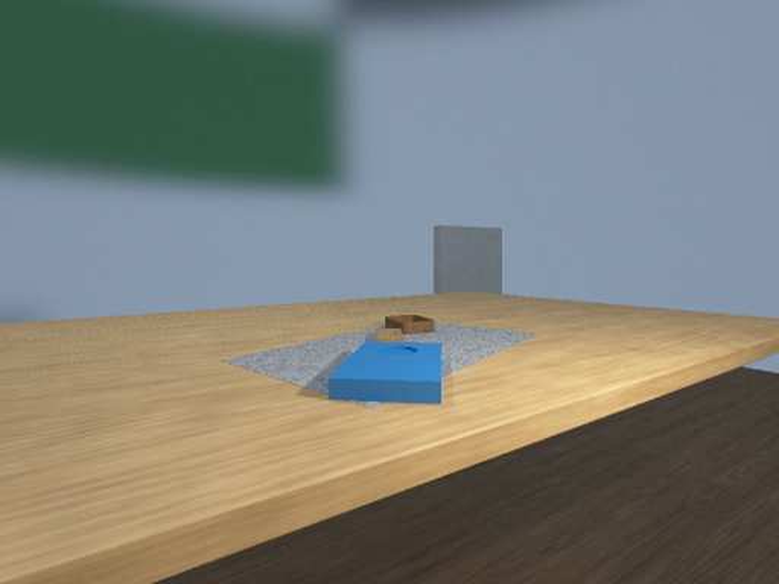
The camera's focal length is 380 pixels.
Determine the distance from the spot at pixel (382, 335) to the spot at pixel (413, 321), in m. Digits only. 0.19
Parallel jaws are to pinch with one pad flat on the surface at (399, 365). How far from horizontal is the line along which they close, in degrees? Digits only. 90
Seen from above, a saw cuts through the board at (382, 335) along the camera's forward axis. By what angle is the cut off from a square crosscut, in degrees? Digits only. 88
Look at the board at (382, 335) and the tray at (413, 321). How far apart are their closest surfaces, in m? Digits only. 0.01
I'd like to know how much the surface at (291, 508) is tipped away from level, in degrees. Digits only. 90
